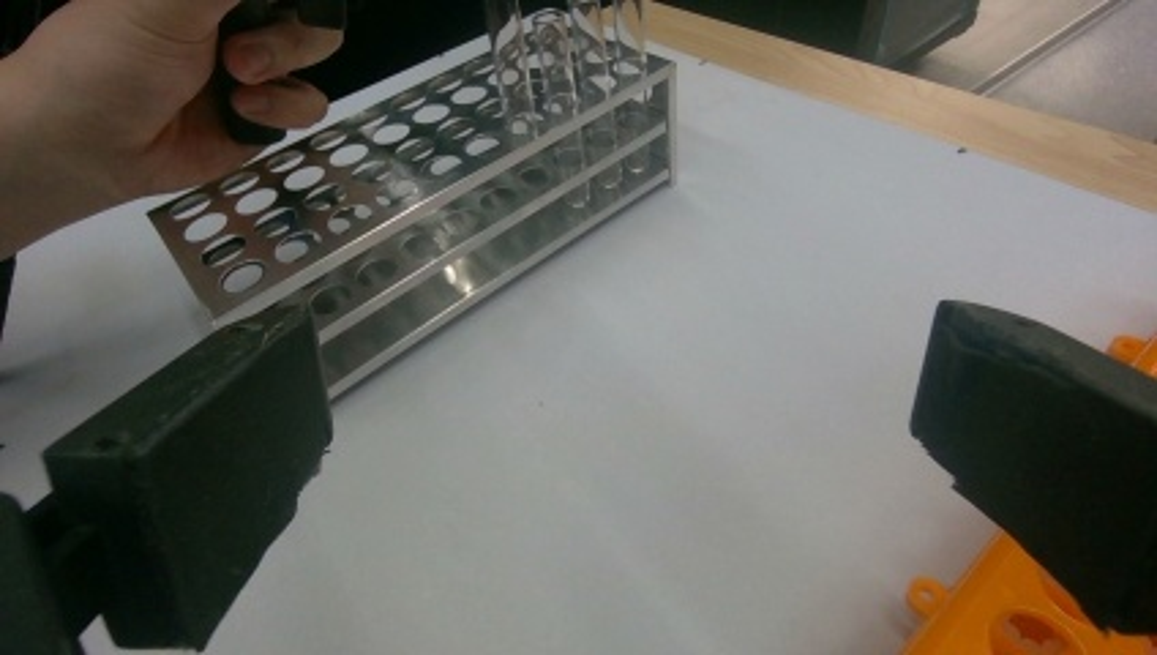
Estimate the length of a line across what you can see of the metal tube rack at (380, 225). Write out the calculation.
Physical size: about 24.2 cm
Edge pixels: (210, 318), (676, 97)
Apparent size = sqrt((676 - 210)^2 + (318 - 97)^2) = 516 px
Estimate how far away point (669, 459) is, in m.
0.234
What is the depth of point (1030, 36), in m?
1.794
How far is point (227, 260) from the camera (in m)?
0.240
